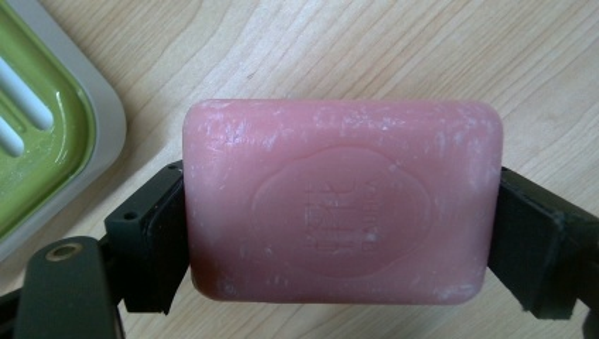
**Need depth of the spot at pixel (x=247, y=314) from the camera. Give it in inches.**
5.7

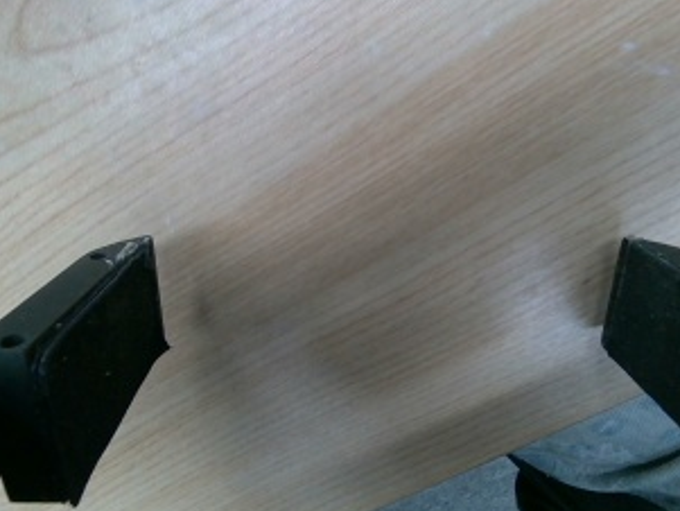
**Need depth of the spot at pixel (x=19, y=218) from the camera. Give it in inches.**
4.1

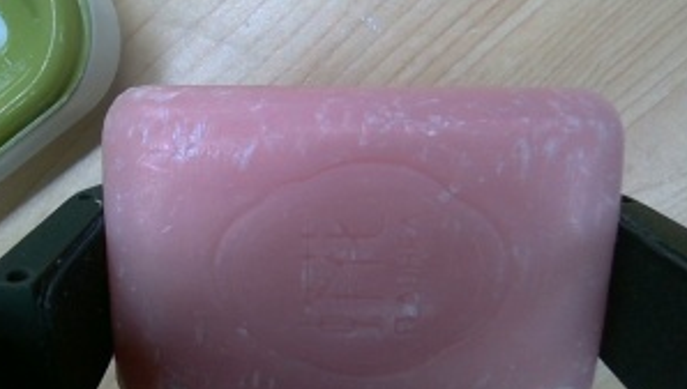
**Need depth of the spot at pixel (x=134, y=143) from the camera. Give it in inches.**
2.5

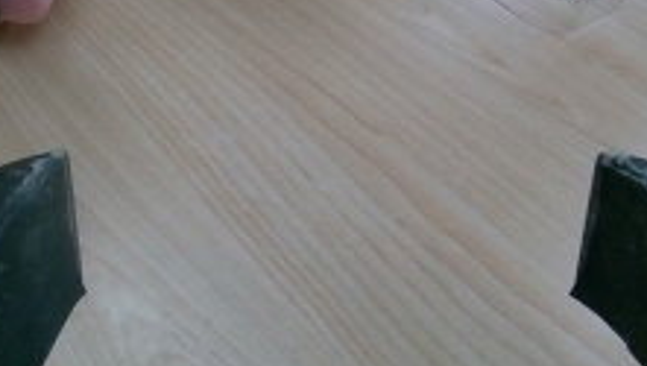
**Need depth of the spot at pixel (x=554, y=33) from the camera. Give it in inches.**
13.9

